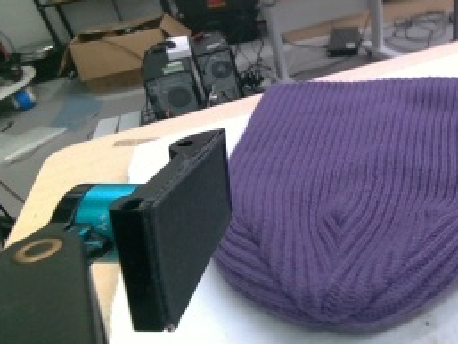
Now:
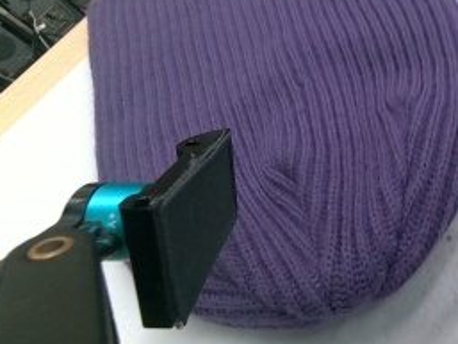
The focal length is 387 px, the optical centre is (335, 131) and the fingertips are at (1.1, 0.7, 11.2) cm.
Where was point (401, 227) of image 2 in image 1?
[394, 278]
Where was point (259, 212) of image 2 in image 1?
[306, 236]
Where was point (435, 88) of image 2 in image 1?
out of view
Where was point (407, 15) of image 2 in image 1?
out of view
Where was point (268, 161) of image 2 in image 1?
[329, 210]
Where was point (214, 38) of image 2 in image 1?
[335, 132]
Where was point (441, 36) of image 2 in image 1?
out of view
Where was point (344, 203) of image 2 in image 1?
[364, 251]
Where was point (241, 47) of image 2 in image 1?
[349, 143]
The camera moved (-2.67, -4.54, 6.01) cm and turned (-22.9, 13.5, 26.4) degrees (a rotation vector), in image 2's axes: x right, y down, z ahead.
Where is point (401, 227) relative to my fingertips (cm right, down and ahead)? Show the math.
Same point in image 1: (394, 278)
Lens distortion: small
Corrected for the turn = (394, 278) rotated by (22.9, -13.5, -26.4) degrees = (324, 102)
Disparity in y = 102 - 227 = -125 px
Pixels from centre = 102 - 131 = -29 px
Depth = (focal length * move down - pixels from centre * move ahead) / disparity = (387 * (-4.54) - (-29) * 6.01) / (-125) = (-1756.98 - (-174.29)) / (-125) = -1582.69 / (-125) = 12.7 cm
Right of the camera = (x - centre x) * depth / focal length = (401 - 335) * 12.7 / 387 = 2.2 cm
Down from the camera = (y - centre y) * depth / focal length = (227 - 131) * 12.7 / 387 = 3.2 cm
Offset = (right, down, depth) - fingertips = (2.2, 3.2, 12.7) - (1.1, 0.7, 11.2) = (1.1, 2.5, 1.5) cm
Is that point where the fingertips would close? no
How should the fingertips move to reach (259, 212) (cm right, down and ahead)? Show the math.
Same point in image 1: (306, 236)
Lens distortion: small
Corrected for the turn = (306, 236) rotated by (22.9, -13.5, -26.4) degrees = (231, 107)
Disparity in y = 107 - 212 = -105 px
Pixels from centre = 107 - 131 = -24 px
Depth = (focal length * move down - pixels from centre * move ahead) / disparity = (387 * (-4.54) - (-24) * 6.01) / (-105) = (-1756.98 - (-144.24)) / (-105) = -1612.74 / (-105) = 15.4 cm
Right of the camera = (x - centre x) * depth / focal length = (259 - 335) * 15.4 / 387 = -3.0 cm
Down from the camera = (y - centre y) * depth / focal length = (212 - 131) * 15.4 / 387 = 3.2 cm
Offset = (right, down, depth) - fingertips = (-3.0, 3.2, 15.4) - (1.1, 0.7, 11.2) = (-4.1, 2.5, 4.2) cm
Is that point where the fingertips would close? no
